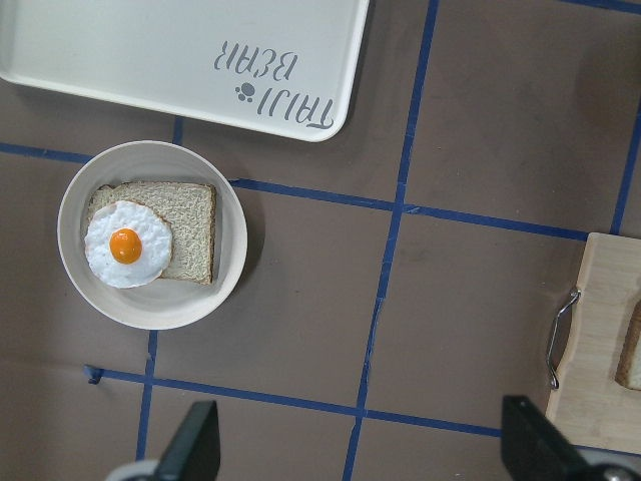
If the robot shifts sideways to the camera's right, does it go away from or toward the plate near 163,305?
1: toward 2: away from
2
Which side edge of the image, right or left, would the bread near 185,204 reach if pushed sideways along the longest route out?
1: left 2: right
2
